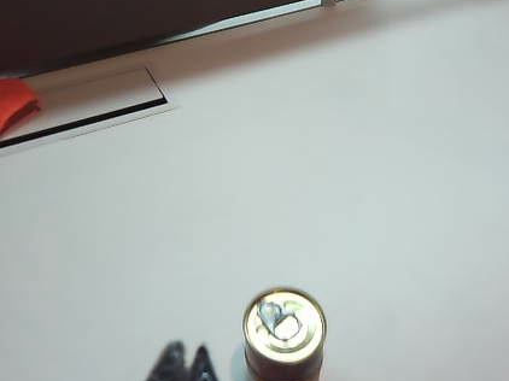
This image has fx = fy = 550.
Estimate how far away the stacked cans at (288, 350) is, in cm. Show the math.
True span: about 5.2 cm
Edges: (243, 350), (323, 350)
Span in the image = 323 - 243 = 80 px
Depth = focal length * true span / span in the image = 550 * 5.2 / 80 = 35.8 cm
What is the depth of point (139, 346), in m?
0.423
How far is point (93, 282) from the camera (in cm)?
47.0
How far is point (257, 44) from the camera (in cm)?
77.6
